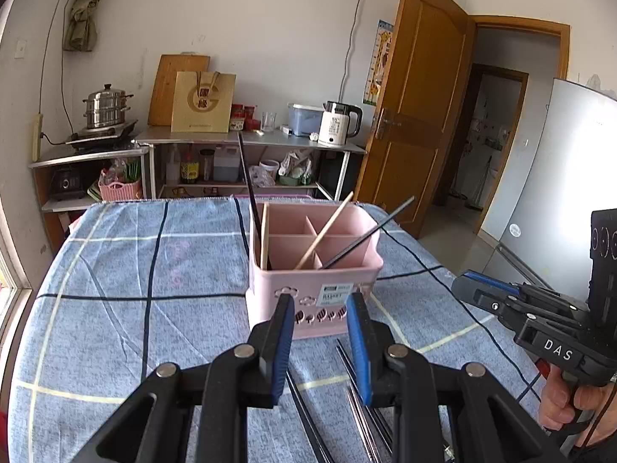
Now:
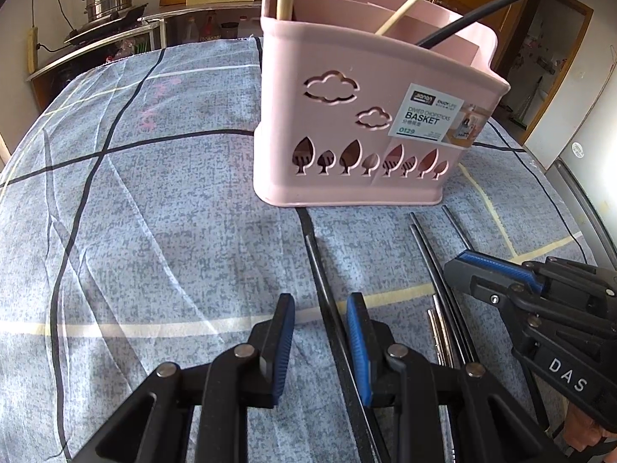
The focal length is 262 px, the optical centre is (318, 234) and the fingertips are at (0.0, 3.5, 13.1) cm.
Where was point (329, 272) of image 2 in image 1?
[292, 372]
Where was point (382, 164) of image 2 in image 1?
[316, 318]
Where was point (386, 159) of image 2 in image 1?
[317, 315]
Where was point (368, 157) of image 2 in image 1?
[308, 316]
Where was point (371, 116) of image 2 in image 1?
[306, 300]
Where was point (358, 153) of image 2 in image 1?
[302, 315]
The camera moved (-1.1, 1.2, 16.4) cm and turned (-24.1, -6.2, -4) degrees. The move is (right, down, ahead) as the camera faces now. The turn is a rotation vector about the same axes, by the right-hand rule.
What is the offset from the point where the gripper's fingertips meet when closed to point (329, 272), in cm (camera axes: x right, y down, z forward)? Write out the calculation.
In image 1: (292, 372)
Lens distortion: too large to triangulate
Depth ≈ 13.9 cm
Right of the camera = (x - centre x) · depth / focal length = (329 - 318) · 13.9 / 262 = 0.6 cm
Down from the camera = (y - centre y) · depth / focal length = (272 - 234) · 13.9 / 262 = 2.0 cm
Offset = (right, down, depth) - fingertips = (0.6, 2.0, 13.9) - (0.0, 3.5, 13.1) = (0.6, -1.5, 0.8) cm
Between the fingers? maybe
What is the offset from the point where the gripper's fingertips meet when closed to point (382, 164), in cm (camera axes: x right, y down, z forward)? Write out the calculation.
In image 1: (316, 318)
Lens distortion: too large to triangulate
Depth ≈ 15.3 cm
Right of the camera ≈ 3.9 cm
Down from the camera ≈ -4.2 cm
Offset = (right, down, depth) - fingertips = (3.9, -4.2, 15.3) - (0.0, 3.5, 13.1) = (3.9, -7.7, 2.2) cm
Between the fingers? no
